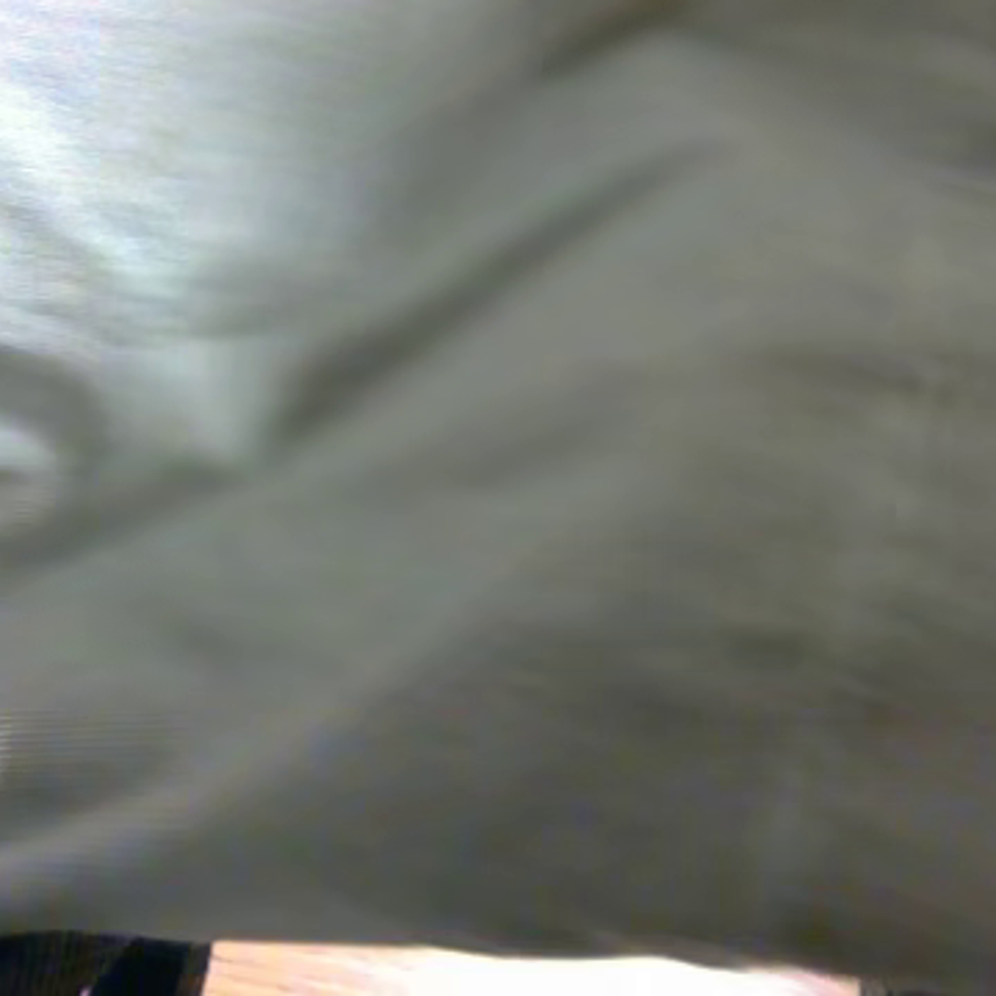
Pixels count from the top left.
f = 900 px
To land the fingertips on the garment at (502, 480), translate the gripper 0.3 centimeters left, 3.4 centimeters up and 1.2 centimeters forward.
